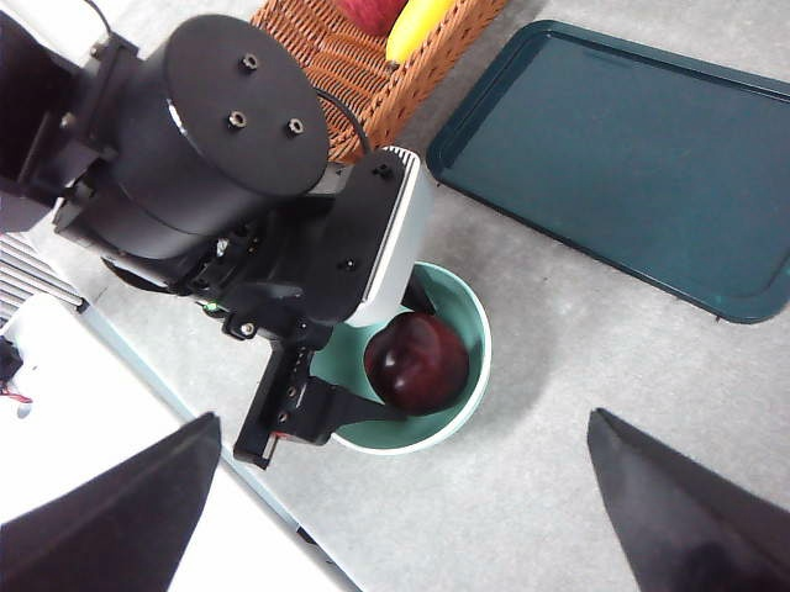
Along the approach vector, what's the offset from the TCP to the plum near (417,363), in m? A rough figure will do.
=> around 0.18 m
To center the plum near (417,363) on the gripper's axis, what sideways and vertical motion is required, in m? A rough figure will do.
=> right 0.01 m, down 0.08 m
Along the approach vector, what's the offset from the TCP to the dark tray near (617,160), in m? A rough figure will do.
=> around 0.29 m
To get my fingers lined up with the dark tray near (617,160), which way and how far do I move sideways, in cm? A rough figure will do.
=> right 15 cm
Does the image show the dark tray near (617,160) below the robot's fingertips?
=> no
